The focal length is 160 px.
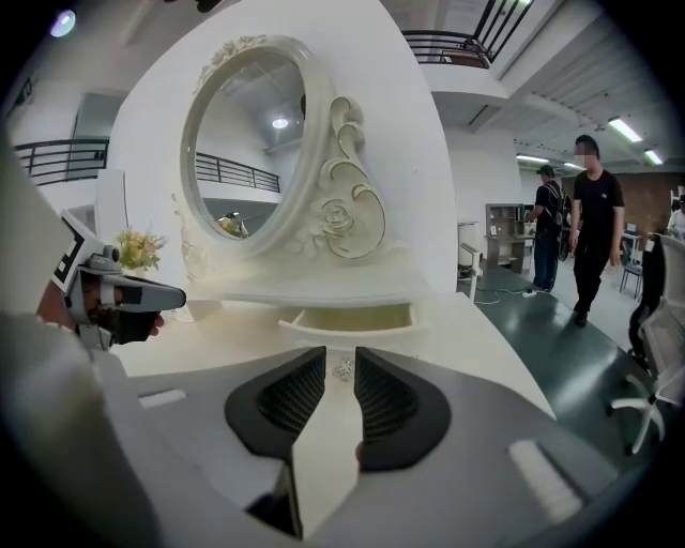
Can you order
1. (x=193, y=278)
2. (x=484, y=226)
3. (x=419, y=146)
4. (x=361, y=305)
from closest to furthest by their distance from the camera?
1. (x=361, y=305)
2. (x=419, y=146)
3. (x=193, y=278)
4. (x=484, y=226)

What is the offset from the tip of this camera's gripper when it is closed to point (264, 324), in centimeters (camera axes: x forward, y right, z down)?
(25.7, -17.7, 8.3)

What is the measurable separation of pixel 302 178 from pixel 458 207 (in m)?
3.677

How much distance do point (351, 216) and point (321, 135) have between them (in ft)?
0.560

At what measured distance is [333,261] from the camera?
1.134 feet

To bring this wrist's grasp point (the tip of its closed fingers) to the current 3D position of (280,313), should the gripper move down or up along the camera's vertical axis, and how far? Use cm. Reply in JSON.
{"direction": "down", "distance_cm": 6.3}

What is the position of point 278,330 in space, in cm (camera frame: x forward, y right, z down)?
(33.9, -13.8, 13.7)

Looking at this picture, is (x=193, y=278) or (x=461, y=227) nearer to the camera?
(x=193, y=278)

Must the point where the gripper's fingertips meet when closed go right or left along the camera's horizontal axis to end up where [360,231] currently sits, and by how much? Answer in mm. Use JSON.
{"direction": "right", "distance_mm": 45}

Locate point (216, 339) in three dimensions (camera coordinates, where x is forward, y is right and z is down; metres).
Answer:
(0.319, -0.298, 0.171)

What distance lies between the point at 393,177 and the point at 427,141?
0.109 metres

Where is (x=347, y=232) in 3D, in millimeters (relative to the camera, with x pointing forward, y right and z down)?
(315, 14, -71)

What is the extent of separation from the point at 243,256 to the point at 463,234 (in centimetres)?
383.7

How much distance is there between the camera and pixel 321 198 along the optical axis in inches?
12.18

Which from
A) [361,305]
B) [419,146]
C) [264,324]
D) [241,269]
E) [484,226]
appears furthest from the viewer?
[484,226]

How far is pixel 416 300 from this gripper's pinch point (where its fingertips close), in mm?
135

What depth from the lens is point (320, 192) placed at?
0.305 meters

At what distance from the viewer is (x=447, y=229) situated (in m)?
0.313

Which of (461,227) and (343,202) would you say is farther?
(461,227)

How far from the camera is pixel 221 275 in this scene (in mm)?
466

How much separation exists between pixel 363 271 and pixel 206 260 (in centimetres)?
53.0

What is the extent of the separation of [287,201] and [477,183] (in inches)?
156.77

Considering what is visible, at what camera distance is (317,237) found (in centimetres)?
33.7

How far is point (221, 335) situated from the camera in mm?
335

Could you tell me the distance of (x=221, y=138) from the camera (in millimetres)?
2743

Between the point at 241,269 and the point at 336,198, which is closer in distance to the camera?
the point at 336,198

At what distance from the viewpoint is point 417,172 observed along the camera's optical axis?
0.954 ft
